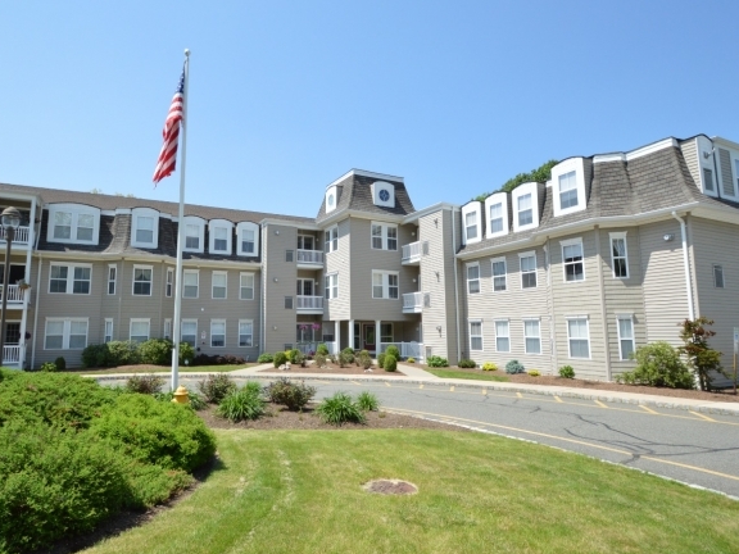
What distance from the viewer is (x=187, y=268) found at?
2949 centimetres

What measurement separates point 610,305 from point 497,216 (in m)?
8.04

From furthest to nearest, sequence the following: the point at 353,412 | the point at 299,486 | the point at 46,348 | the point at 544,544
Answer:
the point at 46,348, the point at 353,412, the point at 299,486, the point at 544,544

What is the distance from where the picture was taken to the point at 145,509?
5.42m

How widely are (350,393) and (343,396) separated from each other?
6.48m

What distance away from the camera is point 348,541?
4.79 m

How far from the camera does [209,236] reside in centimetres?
3112

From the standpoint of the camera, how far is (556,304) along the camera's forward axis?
22760 mm

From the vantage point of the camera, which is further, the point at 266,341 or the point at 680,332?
the point at 266,341

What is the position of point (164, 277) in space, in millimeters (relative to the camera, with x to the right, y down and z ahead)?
(-12629, 47, 28388)

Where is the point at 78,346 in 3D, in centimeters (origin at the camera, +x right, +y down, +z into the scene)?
(-1649, 397, 2582)

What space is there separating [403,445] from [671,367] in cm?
1431

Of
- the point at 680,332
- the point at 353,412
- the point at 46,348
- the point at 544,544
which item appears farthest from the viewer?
the point at 46,348

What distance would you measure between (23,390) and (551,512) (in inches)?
301

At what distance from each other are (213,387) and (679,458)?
32.8ft

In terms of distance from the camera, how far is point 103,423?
6812mm

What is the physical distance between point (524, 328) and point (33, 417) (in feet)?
72.2

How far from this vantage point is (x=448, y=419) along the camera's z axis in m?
12.4

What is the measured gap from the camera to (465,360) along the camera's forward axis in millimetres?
26404

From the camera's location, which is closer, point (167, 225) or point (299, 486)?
point (299, 486)

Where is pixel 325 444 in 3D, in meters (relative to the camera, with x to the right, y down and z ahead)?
(-0.82, 3.00, 8.67)

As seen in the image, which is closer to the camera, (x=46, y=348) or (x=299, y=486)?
(x=299, y=486)

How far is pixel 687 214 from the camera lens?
19.4m
